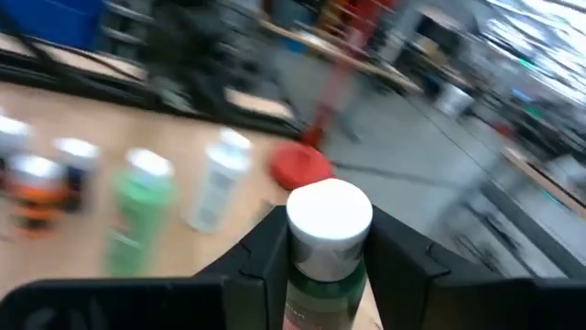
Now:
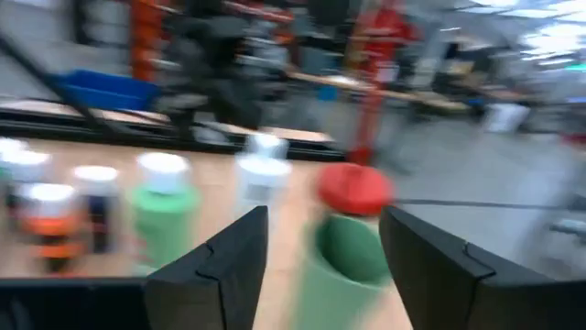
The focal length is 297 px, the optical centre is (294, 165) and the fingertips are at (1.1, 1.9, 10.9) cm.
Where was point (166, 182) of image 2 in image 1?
[152, 181]
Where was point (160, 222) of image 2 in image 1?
[142, 209]
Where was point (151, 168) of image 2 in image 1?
[140, 168]
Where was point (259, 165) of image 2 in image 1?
[225, 157]
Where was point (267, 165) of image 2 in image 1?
[232, 158]
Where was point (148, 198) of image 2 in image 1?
[134, 189]
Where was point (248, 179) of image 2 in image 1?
[214, 166]
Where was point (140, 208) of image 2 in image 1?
[127, 196]
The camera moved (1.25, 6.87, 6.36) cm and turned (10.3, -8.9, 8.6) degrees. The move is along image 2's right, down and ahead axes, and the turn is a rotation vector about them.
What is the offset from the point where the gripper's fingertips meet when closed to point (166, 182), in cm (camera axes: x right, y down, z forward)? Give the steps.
Match in image 1: (152, 181)
Lens distortion: small
With the camera's turn undone = (152, 181) rotated by (-10.3, 8.9, -8.6) degrees = (209, 250)
Disparity in y = 250 − 182 = 68 px
Pixels from centre = 250 − 165 = 85 px
Depth = (focal length × move down − pixels from centre × move ahead) ÷ disparity = (297 × 6.87 − 85 × 6.36) ÷ 68 = (2040.39 − 540.6) ÷ 68 = 1499.79 ÷ 68 = 22.1 cm
Right of the camera = (x − centre x) × depth ÷ focal length = (166 − 294) × 22.1 ÷ 297 = -9.5 cm
Down from the camera = (y − centre y) × depth ÷ focal length = (182 − 165) × 22.1 ÷ 297 = 1.3 cm
From the fingertips = (right, down, depth) − fingertips = (-9.5, 1.3, 22.1) − (1.1, 1.9, 10.9) = (-10.6, -0.6, 11.2) cm
Between the fingers? no
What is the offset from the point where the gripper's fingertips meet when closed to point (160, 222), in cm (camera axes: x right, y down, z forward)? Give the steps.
Match in image 1: (142, 209)
Lens distortion: small
With the camera's turn undone = (142, 209) rotated by (-10.3, 8.9, -8.6) degrees = (202, 280)
Disparity in y = 280 − 222 = 58 px
Pixels from centre = 280 − 165 = 115 px
Depth = (focal length × move down − pixels from centre × move ahead) ÷ disparity = (297 × 6.87 − 115 × 6.36) ÷ 58 = (2040.39 − 731.4) ÷ 58 = 1308.99 ÷ 58 = 22.6 cm
Right of the camera = (x − centre x) × depth ÷ focal length = (160 − 294) × 22.6 ÷ 297 = -10.2 cm
Down from the camera = (y − centre y) × depth ÷ focal length = (222 − 165) × 22.6 ÷ 297 = 4.3 cm
From the fingertips = (right, down, depth) − fingertips = (-10.2, 4.3, 22.6) − (1.1, 1.9, 10.9) = (-11.3, 2.4, 11.7) cm
Between the fingers? no
